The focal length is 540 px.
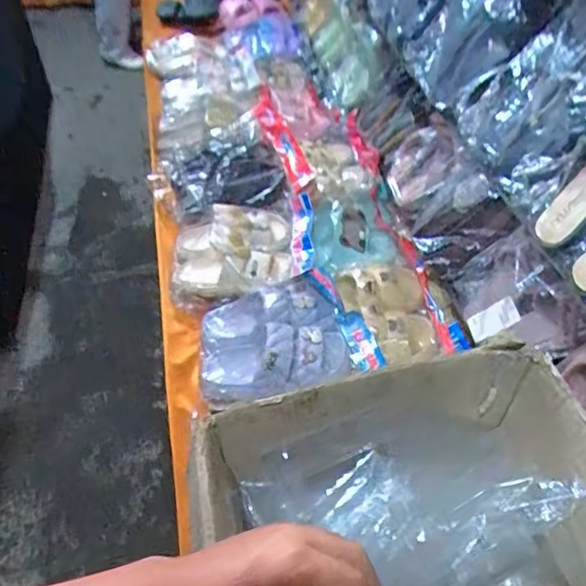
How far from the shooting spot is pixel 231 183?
1.138m

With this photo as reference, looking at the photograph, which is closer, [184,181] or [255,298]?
[255,298]

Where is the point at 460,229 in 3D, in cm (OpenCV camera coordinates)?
(27.4, -10.4, 88.1)

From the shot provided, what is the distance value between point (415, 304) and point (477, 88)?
35.8 centimetres

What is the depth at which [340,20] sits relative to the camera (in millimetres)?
1260

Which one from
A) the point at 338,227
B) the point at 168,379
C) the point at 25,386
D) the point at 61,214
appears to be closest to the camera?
the point at 168,379

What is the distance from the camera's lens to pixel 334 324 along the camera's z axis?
90.4 cm

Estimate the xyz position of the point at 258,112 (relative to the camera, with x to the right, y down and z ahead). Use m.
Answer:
(-0.080, -0.421, 1.254)

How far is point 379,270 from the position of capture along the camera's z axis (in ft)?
3.069

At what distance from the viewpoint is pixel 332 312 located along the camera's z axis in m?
0.897

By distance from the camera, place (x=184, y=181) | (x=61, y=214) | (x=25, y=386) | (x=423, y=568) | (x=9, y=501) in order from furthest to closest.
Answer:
(x=61, y=214) → (x=25, y=386) → (x=9, y=501) → (x=184, y=181) → (x=423, y=568)

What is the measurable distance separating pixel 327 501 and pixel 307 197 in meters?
0.669

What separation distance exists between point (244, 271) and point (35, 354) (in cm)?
120.1

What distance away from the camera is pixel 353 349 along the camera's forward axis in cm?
86.1

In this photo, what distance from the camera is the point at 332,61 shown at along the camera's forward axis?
1.379m

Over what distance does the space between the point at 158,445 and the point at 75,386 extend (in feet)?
1.343

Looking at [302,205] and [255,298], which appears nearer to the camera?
[255,298]

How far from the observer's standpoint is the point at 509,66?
0.705 meters

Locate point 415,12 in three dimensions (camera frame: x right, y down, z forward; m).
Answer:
(0.195, -0.447, 0.855)

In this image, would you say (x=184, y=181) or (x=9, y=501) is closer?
(x=184, y=181)

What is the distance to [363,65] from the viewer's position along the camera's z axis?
118.8 cm

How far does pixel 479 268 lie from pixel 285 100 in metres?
0.721

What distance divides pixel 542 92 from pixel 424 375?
388mm
